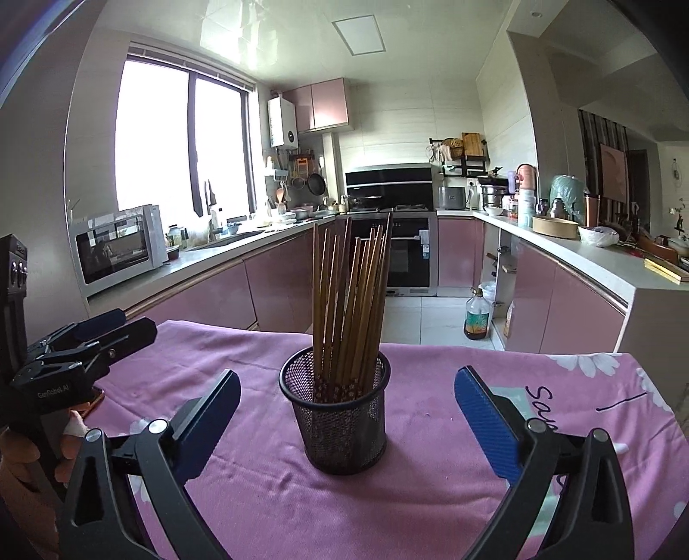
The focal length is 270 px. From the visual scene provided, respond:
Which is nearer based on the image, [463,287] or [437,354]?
[437,354]

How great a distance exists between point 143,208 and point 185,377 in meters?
0.729

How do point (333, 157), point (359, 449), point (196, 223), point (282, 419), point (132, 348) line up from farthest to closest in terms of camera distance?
point (333, 157) > point (196, 223) > point (282, 419) > point (359, 449) > point (132, 348)

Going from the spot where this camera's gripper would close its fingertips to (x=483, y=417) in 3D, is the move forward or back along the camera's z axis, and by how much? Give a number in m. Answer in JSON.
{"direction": "back", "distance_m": 0.048}

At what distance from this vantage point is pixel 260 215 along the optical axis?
2.193 m

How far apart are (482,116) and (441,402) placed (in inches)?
118.23

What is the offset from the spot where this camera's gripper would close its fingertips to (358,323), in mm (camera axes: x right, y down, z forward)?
(10, -14, 102)

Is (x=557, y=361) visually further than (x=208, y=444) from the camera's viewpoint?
Yes

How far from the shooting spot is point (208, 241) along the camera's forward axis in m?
1.446

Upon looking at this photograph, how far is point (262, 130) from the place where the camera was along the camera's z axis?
6.579 ft

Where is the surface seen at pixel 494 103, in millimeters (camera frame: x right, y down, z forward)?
(1325, -1727, 1590)

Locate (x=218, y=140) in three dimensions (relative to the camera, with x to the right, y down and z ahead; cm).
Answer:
(-102.9, -127.2, 168.4)

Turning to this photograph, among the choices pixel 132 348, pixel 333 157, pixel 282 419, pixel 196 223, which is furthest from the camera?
pixel 333 157

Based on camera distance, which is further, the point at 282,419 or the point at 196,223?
the point at 196,223

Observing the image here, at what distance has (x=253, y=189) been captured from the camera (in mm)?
2200

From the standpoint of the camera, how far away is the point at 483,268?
185.9 centimetres

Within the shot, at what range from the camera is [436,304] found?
7.242 feet

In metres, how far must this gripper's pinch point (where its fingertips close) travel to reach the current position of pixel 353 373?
0.092

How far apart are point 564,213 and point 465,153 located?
1.729m

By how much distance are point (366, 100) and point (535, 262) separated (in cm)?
251.6

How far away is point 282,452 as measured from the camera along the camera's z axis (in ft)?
0.740

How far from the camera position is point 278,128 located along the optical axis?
2.079 meters

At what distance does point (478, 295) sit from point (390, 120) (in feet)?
6.759

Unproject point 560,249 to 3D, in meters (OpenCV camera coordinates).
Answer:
(0.679, -0.152, 0.620)

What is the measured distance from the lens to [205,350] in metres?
0.415

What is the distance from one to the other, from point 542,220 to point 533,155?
82.7cm

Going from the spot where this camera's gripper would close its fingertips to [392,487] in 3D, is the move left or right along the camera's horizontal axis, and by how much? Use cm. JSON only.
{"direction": "right", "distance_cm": 3.9}
